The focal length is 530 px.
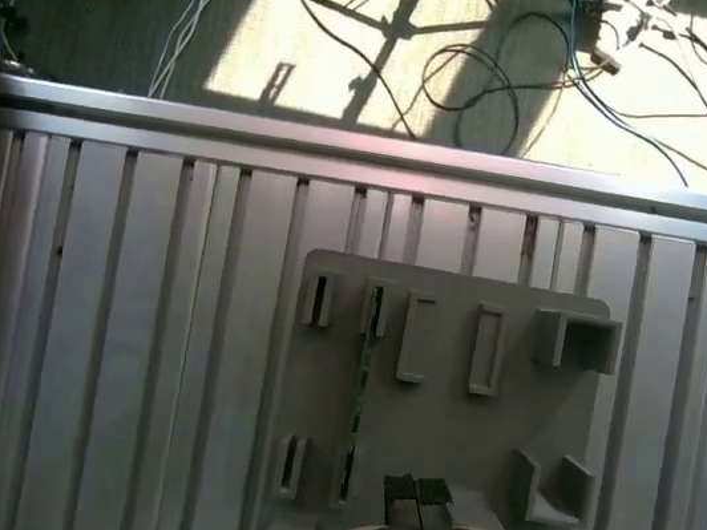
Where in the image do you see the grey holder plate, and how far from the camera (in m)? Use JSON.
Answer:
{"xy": [448, 420], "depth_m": 0.341}

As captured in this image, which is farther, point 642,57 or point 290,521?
point 642,57

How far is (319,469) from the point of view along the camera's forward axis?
1.123 feet

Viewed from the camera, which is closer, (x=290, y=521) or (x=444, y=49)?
(x=290, y=521)

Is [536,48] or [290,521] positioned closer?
[290,521]

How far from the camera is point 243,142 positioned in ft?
1.23

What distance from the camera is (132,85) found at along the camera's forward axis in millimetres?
1251

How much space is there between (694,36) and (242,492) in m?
1.39

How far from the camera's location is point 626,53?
120.0cm

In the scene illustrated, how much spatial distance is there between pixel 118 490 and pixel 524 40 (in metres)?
1.22

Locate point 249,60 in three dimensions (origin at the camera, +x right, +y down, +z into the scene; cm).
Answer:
(-23.8, -46.8, 124.2)

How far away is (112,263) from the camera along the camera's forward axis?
1.210ft

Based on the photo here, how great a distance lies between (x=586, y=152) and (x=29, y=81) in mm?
1119

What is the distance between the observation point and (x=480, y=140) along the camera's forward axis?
1.20 meters

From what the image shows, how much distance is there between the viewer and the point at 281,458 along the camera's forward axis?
32.3 cm

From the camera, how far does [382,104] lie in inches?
48.06

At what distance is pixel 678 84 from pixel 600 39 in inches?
8.23

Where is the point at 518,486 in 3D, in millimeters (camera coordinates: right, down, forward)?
(105, 140, 320)
